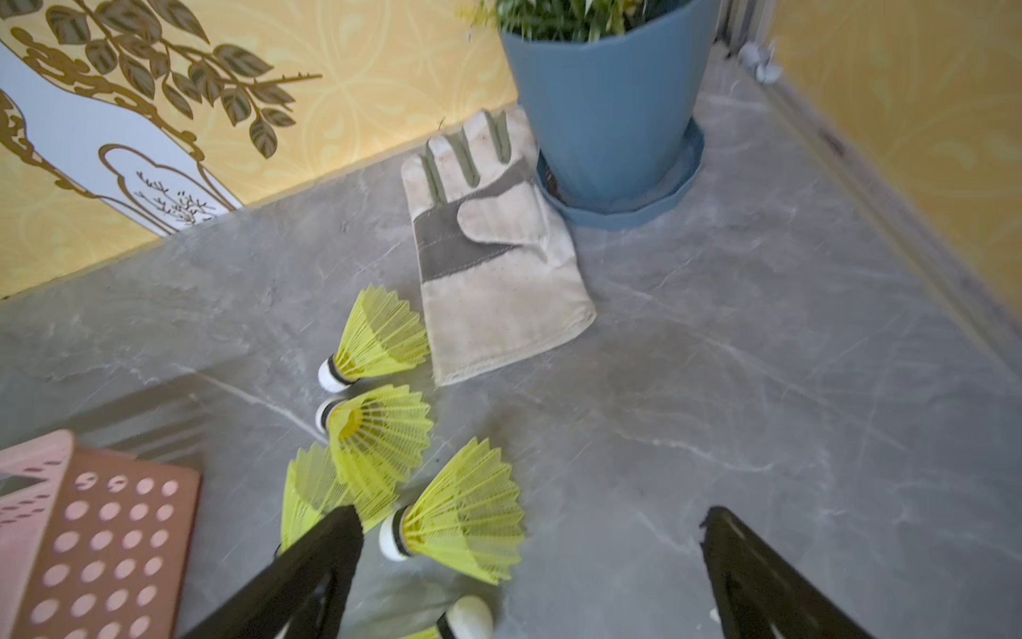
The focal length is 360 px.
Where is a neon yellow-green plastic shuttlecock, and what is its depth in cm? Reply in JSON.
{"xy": [378, 427], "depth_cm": 25.9}
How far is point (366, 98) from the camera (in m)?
0.388
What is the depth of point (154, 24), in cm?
31.1
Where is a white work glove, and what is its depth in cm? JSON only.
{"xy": [505, 298], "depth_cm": 28.2}
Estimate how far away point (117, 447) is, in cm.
31.3
